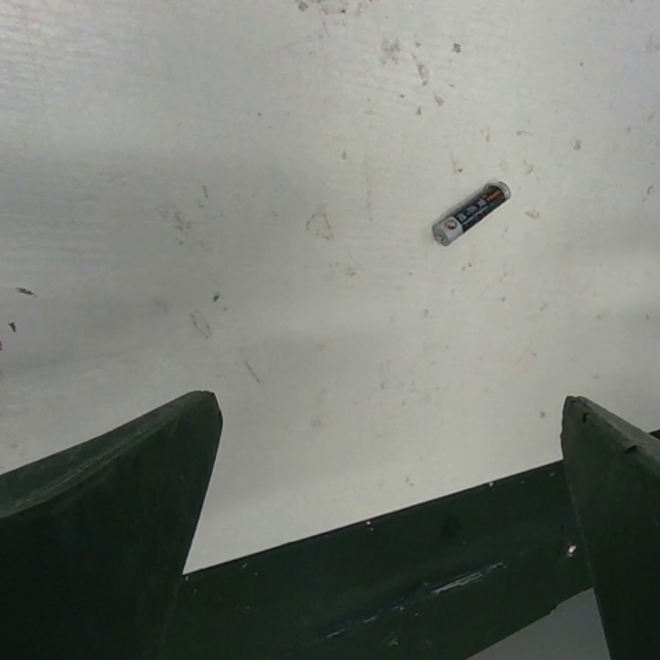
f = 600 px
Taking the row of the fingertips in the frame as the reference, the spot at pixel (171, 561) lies below it.
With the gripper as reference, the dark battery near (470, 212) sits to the right.
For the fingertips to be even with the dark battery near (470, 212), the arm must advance 133 millimetres.
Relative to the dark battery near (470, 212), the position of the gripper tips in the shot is lower.
